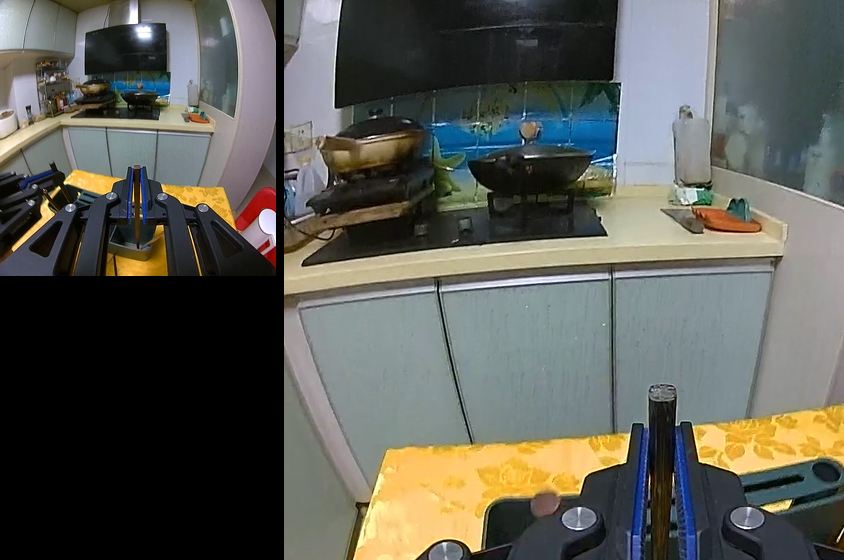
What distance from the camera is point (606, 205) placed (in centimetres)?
123.6

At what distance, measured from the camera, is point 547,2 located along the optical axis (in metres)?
1.04

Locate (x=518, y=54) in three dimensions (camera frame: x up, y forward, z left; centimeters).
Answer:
(64.5, 109.4, 16.1)

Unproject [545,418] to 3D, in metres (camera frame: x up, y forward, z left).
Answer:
(-0.334, 0.995, 0.051)

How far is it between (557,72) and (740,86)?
52.4cm

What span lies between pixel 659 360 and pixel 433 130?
39.07 inches

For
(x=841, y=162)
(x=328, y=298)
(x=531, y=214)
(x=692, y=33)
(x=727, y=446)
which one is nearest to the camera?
(x=727, y=446)

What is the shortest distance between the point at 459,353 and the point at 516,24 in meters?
0.90

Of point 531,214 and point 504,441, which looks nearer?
point 504,441

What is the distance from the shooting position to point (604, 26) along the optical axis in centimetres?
107.5

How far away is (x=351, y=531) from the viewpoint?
1.00 meters

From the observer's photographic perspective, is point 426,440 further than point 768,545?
Yes

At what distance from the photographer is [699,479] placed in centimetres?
8.7

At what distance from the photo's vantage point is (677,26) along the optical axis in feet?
3.90

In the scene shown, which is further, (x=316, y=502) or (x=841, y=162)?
(x=316, y=502)

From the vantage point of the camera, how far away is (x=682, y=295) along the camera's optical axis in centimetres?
90.3

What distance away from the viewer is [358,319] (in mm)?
868

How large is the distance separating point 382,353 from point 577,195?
78.4 centimetres

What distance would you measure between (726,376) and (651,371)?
8.09 inches

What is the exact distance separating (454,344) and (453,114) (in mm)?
761

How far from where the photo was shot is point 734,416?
41.30 inches

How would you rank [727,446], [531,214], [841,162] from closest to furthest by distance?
[727,446], [841,162], [531,214]

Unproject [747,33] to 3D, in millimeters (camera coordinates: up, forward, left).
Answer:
(721, 968, -466)
